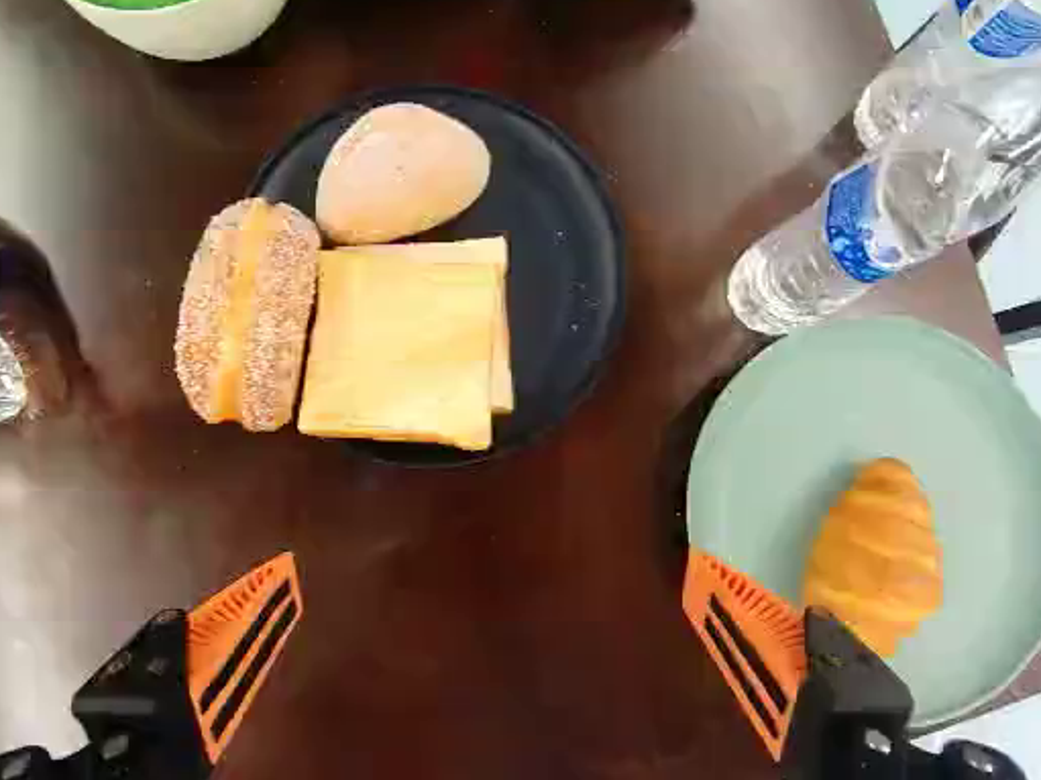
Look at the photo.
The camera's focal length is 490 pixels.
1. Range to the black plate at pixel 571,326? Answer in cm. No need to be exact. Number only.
32
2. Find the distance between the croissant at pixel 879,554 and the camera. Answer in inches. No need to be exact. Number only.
11
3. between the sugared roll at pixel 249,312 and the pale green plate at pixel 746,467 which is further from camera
pale green plate
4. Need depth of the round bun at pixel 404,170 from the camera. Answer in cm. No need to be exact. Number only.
28
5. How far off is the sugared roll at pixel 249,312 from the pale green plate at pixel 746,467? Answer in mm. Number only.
306
